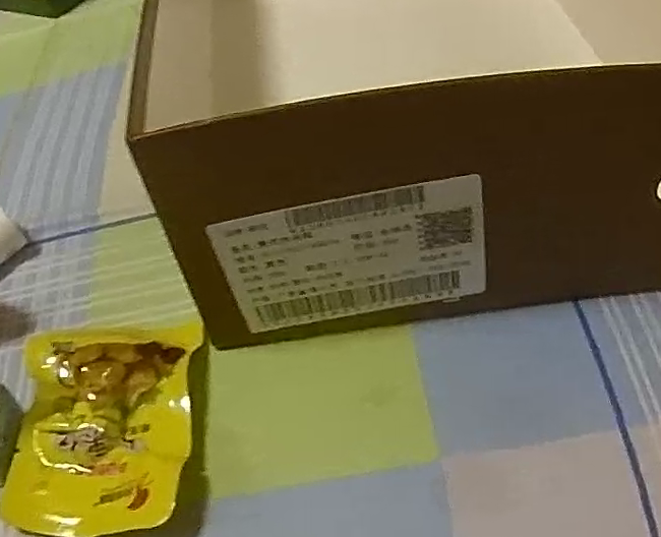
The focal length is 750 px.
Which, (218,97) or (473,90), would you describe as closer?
(473,90)

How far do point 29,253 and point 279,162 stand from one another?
0.202 metres

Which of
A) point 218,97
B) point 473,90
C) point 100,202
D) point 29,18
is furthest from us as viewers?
point 29,18

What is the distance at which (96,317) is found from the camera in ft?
1.172

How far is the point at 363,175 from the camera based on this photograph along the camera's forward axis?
0.880 feet

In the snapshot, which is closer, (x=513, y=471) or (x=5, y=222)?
(x=513, y=471)

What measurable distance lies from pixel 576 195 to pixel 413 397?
0.103 meters

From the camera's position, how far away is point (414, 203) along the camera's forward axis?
0.280m

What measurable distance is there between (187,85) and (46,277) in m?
0.124

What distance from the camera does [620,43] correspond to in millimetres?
418

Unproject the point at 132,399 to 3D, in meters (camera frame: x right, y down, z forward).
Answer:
(-0.081, 0.053, 0.305)

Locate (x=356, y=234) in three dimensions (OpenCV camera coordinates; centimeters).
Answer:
(1.0, -1.3, 28.8)

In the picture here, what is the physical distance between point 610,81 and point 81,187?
30.1 cm

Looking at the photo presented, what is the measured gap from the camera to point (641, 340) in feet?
1.021

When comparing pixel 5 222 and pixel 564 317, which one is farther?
pixel 5 222

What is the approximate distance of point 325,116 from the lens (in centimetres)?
25.0

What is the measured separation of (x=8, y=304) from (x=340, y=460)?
20.0 centimetres

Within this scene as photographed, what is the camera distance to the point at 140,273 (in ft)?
1.225

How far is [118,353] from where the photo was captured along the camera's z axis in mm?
319

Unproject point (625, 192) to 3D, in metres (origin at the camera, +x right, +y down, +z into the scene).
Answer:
(0.115, -0.033, 0.283)

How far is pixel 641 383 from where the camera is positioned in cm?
29.6

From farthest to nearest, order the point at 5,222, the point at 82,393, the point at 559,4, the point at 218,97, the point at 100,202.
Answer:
the point at 559,4
the point at 218,97
the point at 100,202
the point at 5,222
the point at 82,393

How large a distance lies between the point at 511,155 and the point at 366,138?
5.3 cm
